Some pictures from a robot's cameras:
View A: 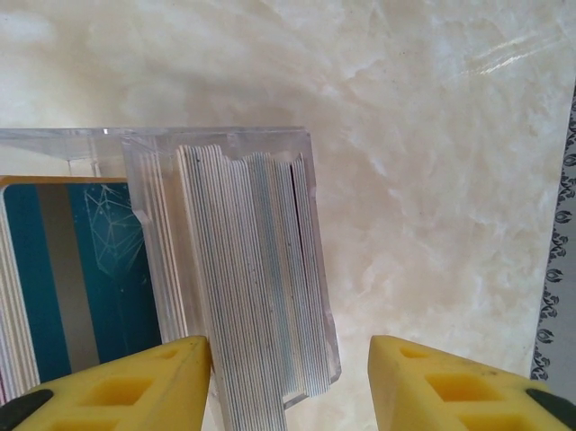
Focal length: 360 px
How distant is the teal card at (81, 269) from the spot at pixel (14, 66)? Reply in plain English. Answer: A straight line from the spot at pixel (14, 66) to the teal card at (81, 269) would be 10.5 cm long.
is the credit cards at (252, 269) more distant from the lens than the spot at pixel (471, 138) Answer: no
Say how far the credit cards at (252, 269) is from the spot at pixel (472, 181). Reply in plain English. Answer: As the crow flies, the credit cards at (252, 269) to the spot at pixel (472, 181) is 20.6 cm.
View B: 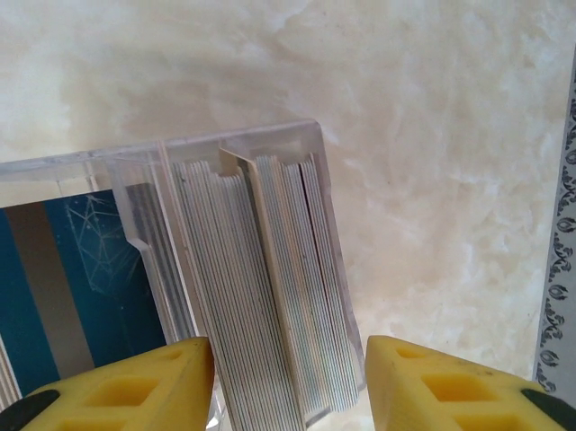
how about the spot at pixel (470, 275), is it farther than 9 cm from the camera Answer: yes
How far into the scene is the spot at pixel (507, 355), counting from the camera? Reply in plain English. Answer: In this image, the depth of the spot at pixel (507, 355) is roughly 23.6 cm.
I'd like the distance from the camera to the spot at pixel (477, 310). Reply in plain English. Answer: Looking through the camera, the spot at pixel (477, 310) is about 22.2 cm away.
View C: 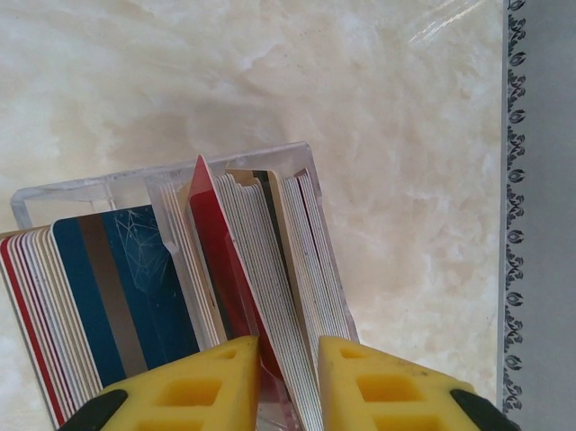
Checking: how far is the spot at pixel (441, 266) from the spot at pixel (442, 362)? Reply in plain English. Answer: Measured in 3D, the distance from the spot at pixel (441, 266) to the spot at pixel (442, 362) is 6.5 cm.
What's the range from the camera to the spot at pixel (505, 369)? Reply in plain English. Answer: The camera sees the spot at pixel (505, 369) at a depth of 33.7 cm.
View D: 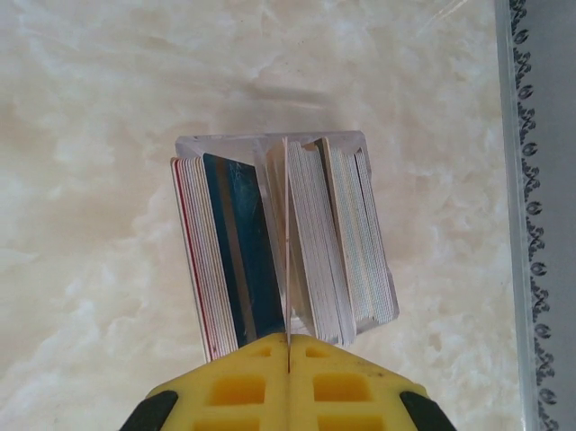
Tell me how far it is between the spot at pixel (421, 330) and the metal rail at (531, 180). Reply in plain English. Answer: The spot at pixel (421, 330) and the metal rail at (531, 180) are 21.5 cm apart.
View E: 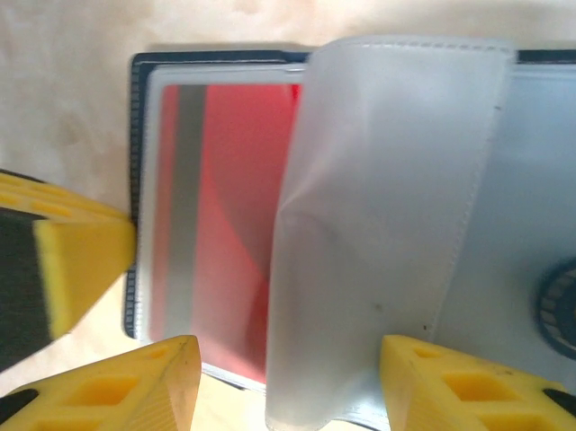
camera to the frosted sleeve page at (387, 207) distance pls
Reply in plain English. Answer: In this image, the depth of the frosted sleeve page at (387, 207) is roughly 8.7 cm.
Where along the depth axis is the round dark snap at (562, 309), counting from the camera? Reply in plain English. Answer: The round dark snap at (562, 309) is at a depth of 7.7 cm.
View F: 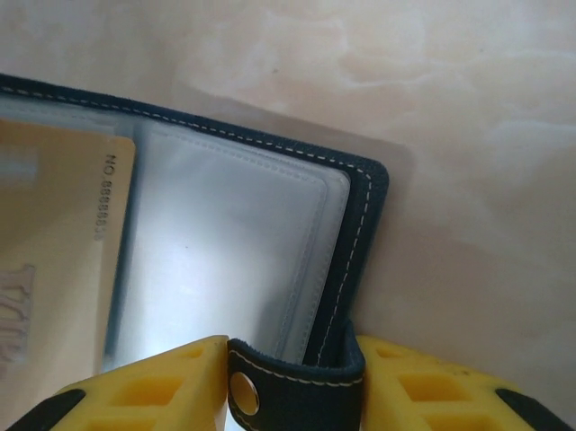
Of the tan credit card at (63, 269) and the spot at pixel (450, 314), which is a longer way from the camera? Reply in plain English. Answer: When the tan credit card at (63, 269) and the spot at pixel (450, 314) are compared by camera distance, the farther is the tan credit card at (63, 269).
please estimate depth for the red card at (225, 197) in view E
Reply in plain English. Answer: The camera sees the red card at (225, 197) in view E at a depth of 10.9 cm.
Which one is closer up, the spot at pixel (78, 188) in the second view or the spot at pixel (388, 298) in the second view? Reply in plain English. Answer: When the spot at pixel (78, 188) in the second view and the spot at pixel (388, 298) in the second view are compared by distance to the camera, the closer is the spot at pixel (78, 188) in the second view.
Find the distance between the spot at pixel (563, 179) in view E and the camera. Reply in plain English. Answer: The depth at the spot at pixel (563, 179) in view E is 7.7 cm.
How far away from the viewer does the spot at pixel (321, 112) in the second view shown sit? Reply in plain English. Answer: From the lens, the spot at pixel (321, 112) in the second view shown is about 17.2 cm away.
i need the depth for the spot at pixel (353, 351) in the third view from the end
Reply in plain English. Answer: The camera is separated from the spot at pixel (353, 351) in the third view from the end by 23.0 cm.
